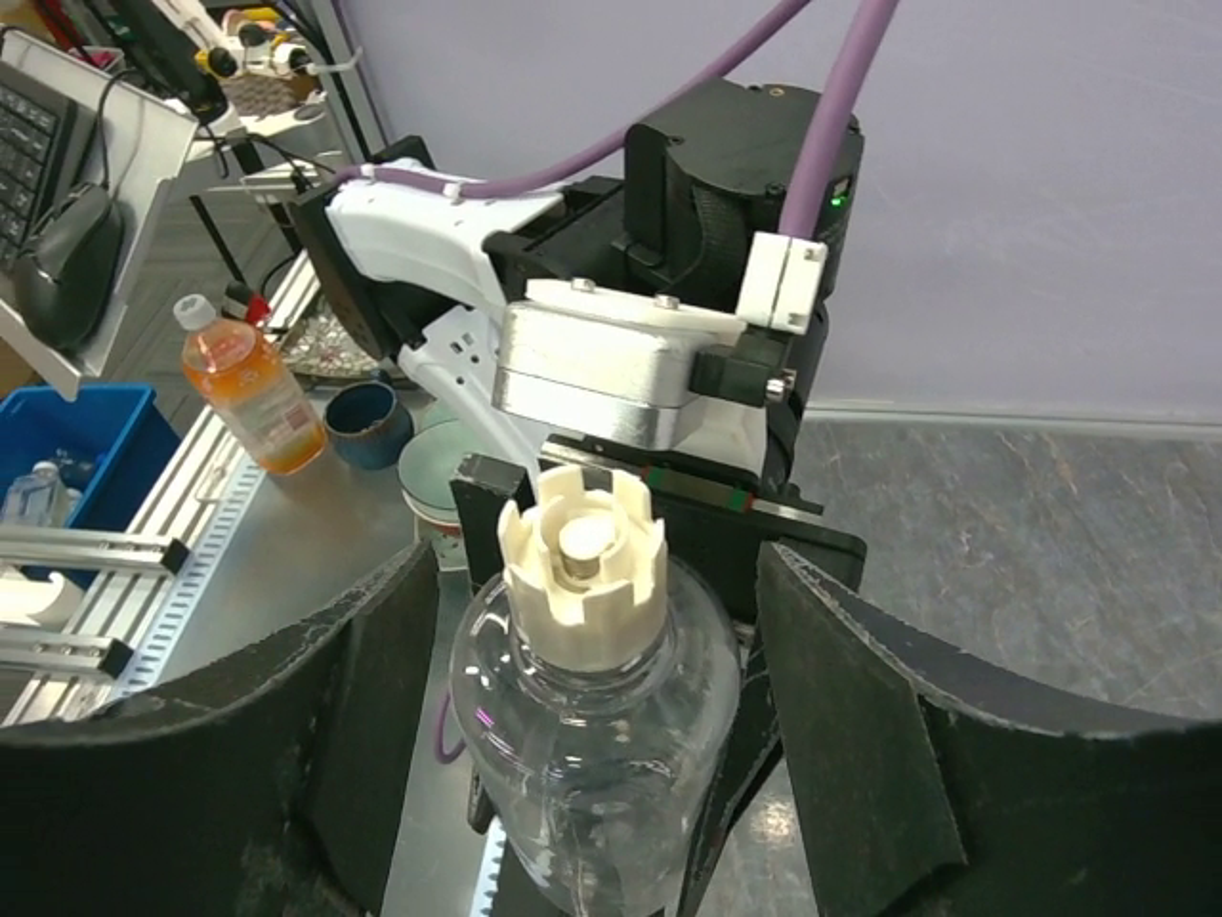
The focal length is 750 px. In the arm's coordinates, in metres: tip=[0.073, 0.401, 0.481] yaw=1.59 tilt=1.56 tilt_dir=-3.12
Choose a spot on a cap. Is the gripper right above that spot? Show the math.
Cap: at (583, 558)
Where the gripper would land: (598, 564)
Gap right in the image ≈ -0.001 m
Gap up in the image ≈ -0.008 m
Image right, in the arm's axes = (cos(yaw), sin(yaw)) = (cos(1.59), sin(1.59)) = (-0.019, 1.000)
Image up, in the arm's axes = (-sin(yaw), cos(yaw)) = (-1.000, -0.019)
Move = gap right · image right + gap up · image up = -0.001 · (-0.019, 1.000) + (-0.008) · (-1.000, -0.019) = (0.008, -0.001) m
Goal = tip + move = (0.073, 0.401) + (0.008, -0.001) = (0.081, 0.400) m
Distance to move = √(0.008² + (-0.001)²) = 0.008 m
Lined up (within 0.02 m)? 0.008 < 0.02, so yes
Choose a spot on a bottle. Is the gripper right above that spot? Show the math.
Bottle: at (592, 746)
Where the gripper would land: (598, 564)
Gap right in the image ≈ -0.004 m
Gap up in the image ≈ -0.029 m
Image right, in the arm's axes = (cos(yaw), sin(yaw)) = (cos(1.59), sin(1.59)) = (-0.019, 1.000)
Image up, in the arm's axes = (-sin(yaw), cos(yaw)) = (-1.000, -0.019)
Move = gap right · image right + gap up · image up = -0.004 · (-0.019, 1.000) + (-0.029) · (-1.000, -0.019) = (0.029, -0.003) m
Goal = tip + move = (0.073, 0.401) + (0.029, -0.003) = (0.102, 0.398) m
Distance to move = √(0.029² + (-0.003)²) = 0.029 m
Lined up (within 0.02 m)? 0.029 ≥ 0.02, so no
